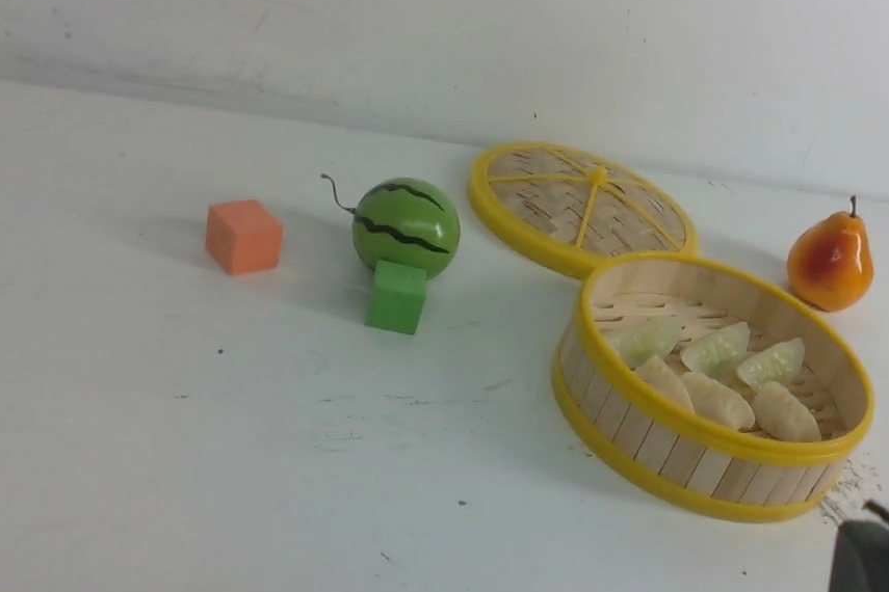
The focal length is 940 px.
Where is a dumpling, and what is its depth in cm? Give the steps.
Position in the image: (717, 402)
Edges: (685, 387), (754, 421)
Apparent span = √((754 - 685)² + (421 - 387)²) = 77 px
Actual span ≈ 5.1 cm
Depth = focal length · actual span / apparent span = 940 · 5.1 / 77 = 62.3 cm
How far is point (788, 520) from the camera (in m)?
0.635
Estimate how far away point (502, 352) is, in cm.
68.3
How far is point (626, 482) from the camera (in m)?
0.610
